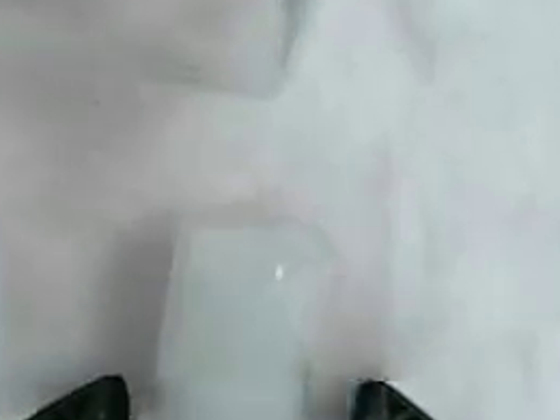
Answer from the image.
Query: Compute the depth of the point at <352, 386> in camera coordinates. (Unit: inches)
Result: The point at <352, 386> sits about 4.9 inches away.
Query: how far apart the point at <253, 126> and the point at <214, 356>
(Unit: inches)
Result: My estimate is 1.1 inches.
Query: How much distance separates the camera from the point at <253, 126>? (Unit: inches)
Result: Somewhere near 4.4 inches.
Query: How far off is the point at <246, 128> from whoever took this picture? (Unit: inches)
Result: Depth: 4.4 inches.
Query: Say the depth of the point at <214, 356>. (Unit: inches)
Result: Its depth is about 4.6 inches.
Query: I need to know if the point at <205, 274> is closer than 7 inches to the camera. Return a boolean.
Result: True
Query: the depth at the point at <5, 306>? (Unit: inches)
Result: I'd say 4.6 inches.
